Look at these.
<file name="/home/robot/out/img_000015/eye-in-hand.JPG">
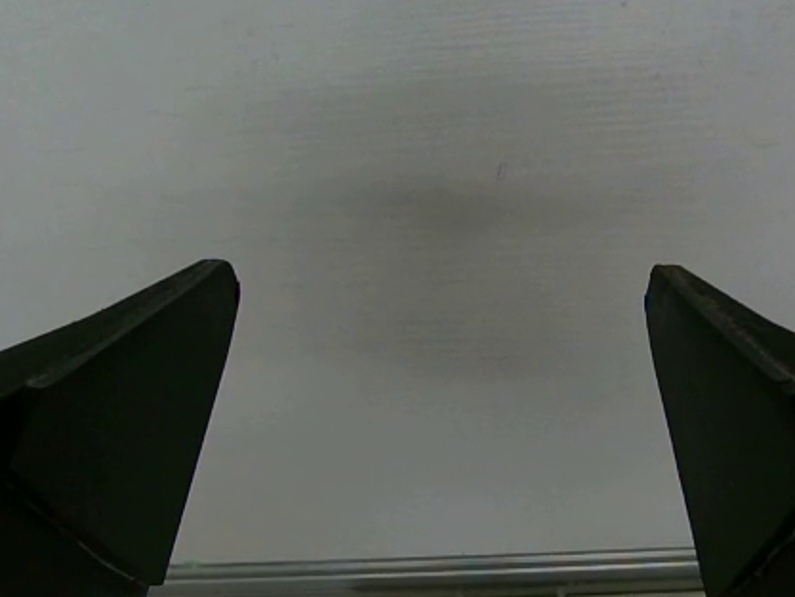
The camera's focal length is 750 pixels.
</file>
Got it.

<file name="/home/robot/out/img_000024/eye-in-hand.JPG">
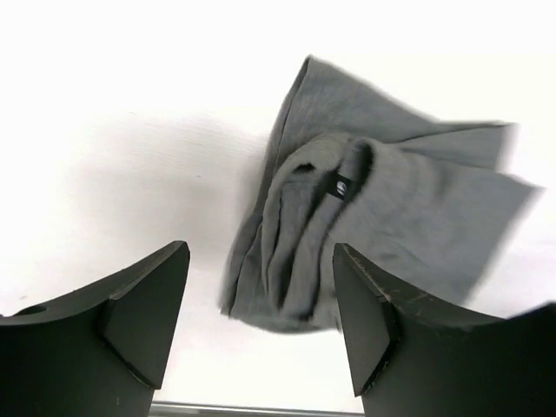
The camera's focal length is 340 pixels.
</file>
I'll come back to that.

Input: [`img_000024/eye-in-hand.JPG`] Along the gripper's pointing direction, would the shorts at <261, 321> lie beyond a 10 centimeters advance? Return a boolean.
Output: False
